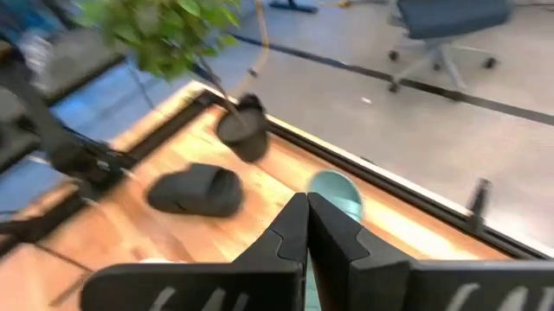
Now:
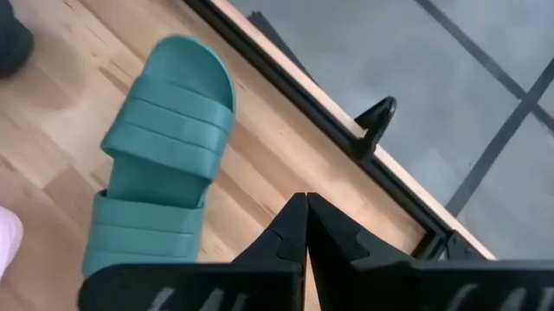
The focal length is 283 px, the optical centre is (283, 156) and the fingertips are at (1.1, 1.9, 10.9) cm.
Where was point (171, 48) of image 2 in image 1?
[320, 178]
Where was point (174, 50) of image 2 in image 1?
[321, 178]
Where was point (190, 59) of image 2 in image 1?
[330, 182]
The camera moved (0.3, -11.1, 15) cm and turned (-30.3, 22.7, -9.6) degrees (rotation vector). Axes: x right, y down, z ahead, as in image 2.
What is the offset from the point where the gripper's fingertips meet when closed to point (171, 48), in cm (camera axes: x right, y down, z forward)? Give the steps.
Same point in image 1: (320, 178)
Lens distortion: small
With the camera's turn undone = (320, 178) rotated by (30.3, -22.7, 9.6) degrees = (211, 12)
Shift in x = 211 − 171 = 40 px
Pixels from centre = 211 − 283 = -72 px
Depth = (focal length × move right − pixels from centre × move ahead) ÷ shift = (283 × 0.3 − (-72) × 15) ÷ 40 = (84.9 − (-1080)) ÷ 40 = 1164.9 ÷ 40 = 29.1 cm
Right of the camera = (x − centre x) × depth ÷ focal length = (171 − 283) × 29.1 ÷ 283 = -11.5 cm
Down from the camera = (y − centre y) × depth ÷ focal length = (48 − 156) × 29.1 ÷ 283 = -11.1 cm
From the fingertips = (right, down, depth) − fingertips = (-11.5, -11.1, 29.1) − (1.1, 1.9, 10.9) = (-12.6, -13.0, 18.2) cm
If I closed now, would that point be between the fingertips? no
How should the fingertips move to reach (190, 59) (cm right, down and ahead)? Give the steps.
Same point in image 1: (330, 182)
Lens distortion: small
With the camera's turn undone = (330, 182) rotated by (30.3, -22.7, 9.6) degrees = (221, 20)
Shift in y = 20 − 59 = -39 px
Pixels from centre = 20 − 156 = -136 px
Depth = (focal length × move down − pixels from centre × move ahead) ÷ shift = (283 × (-11.1) − (-136) × 15) ÷ (-39) = (-3141.3 − (-2040)) ÷ (-39) = -1101.3 ÷ (-39) = 28.2 cm
Right of the camera = (x − centre x) × depth ÷ focal length = (190 − 283) × 28.2 ÷ 283 = -9.3 cm
Down from the camera = (y − centre y) × depth ÷ focal length = (59 − 156) × 28.2 ÷ 283 = -9.7 cm
From the fingertips = (right, down, depth) − fingertips = (-9.3, -9.7, 28.2) − (1.1, 1.9, 10.9) = (-10.4, -11.6, 17.3) cm
If I closed now, would that point be between the fingertips? no
